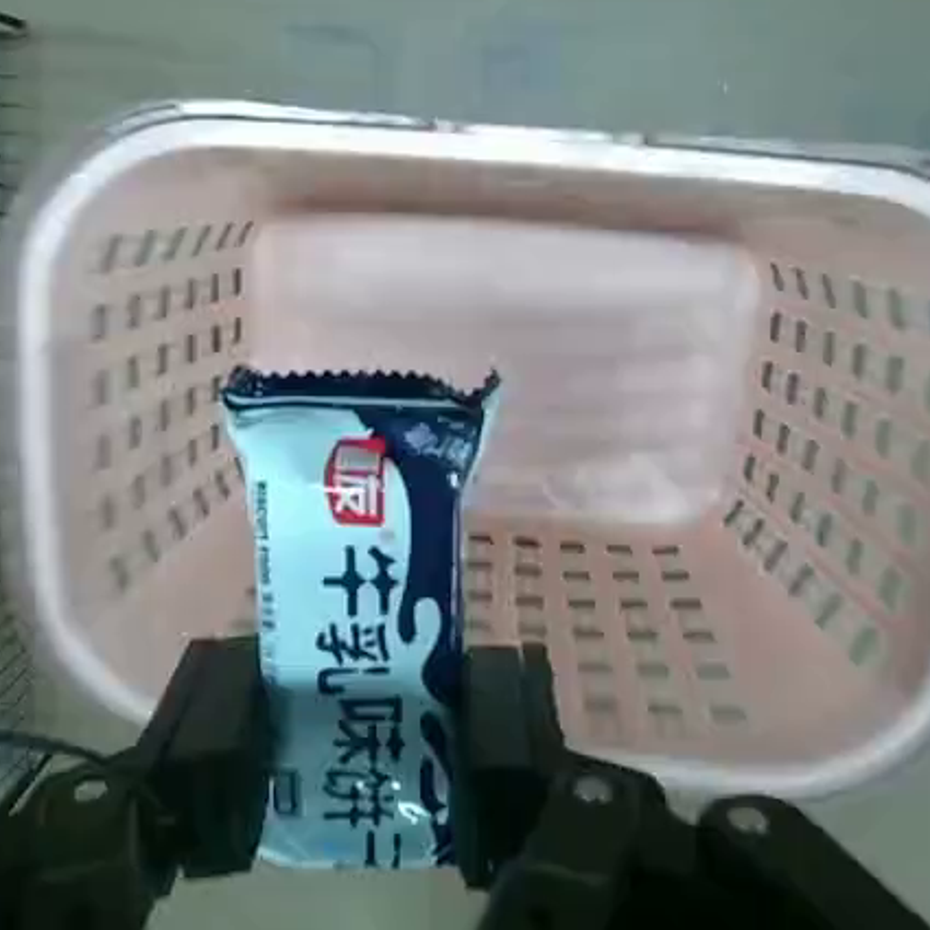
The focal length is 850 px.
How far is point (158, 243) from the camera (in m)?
0.29
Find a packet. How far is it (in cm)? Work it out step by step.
Position in the image: (359, 626)
Opposite edges: (345, 866), (359, 374)
Apparent size = sqrt((359 - 345)**2 + (866 - 374)**2) = 492 px
Physical size ~ 7.4 cm
Depth = focal length * physical size / apparent size = 850 * 7.4 / 492 = 12.8 cm
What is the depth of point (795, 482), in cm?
34.6
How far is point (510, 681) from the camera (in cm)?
12.4
